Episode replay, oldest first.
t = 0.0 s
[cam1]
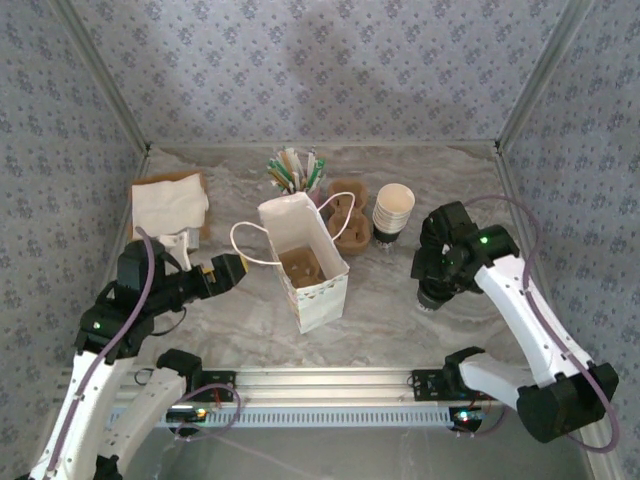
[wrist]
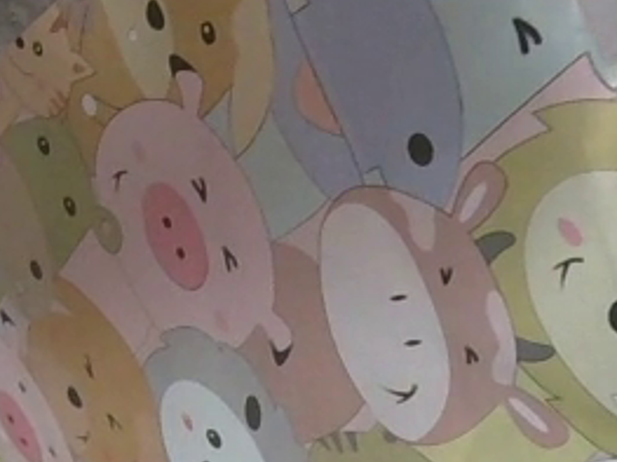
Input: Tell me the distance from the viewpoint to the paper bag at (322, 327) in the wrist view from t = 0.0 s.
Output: 19.9 centimetres
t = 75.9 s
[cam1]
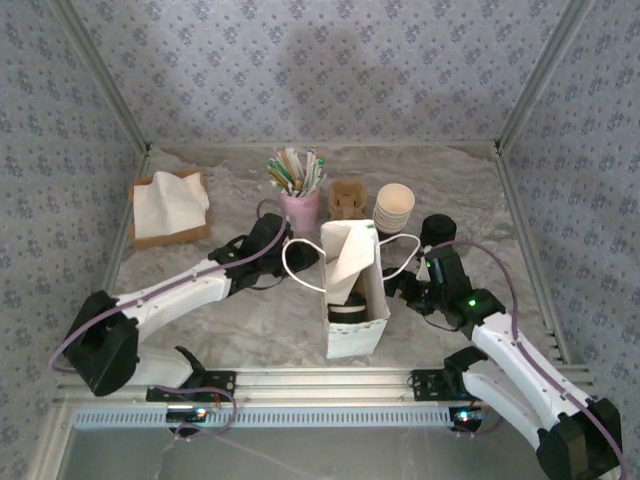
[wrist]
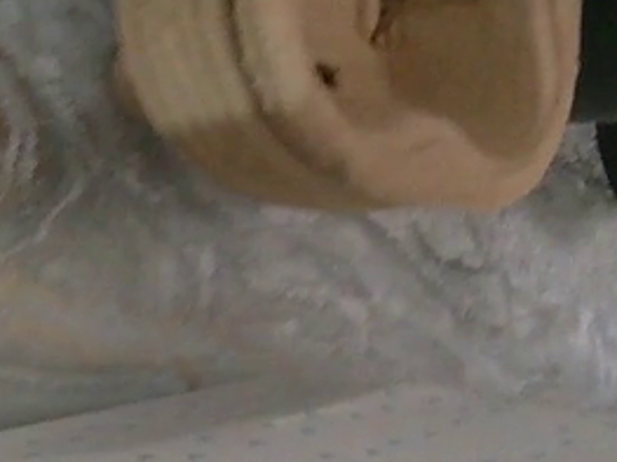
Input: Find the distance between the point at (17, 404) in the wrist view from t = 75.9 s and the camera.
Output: 21.0 centimetres
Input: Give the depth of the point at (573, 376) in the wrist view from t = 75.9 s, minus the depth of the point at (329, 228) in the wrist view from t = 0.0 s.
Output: 18.8 centimetres
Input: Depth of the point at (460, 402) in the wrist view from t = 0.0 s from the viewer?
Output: 18.2 centimetres
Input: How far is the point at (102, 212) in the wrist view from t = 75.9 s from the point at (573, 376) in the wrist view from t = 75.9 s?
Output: 22.8 centimetres
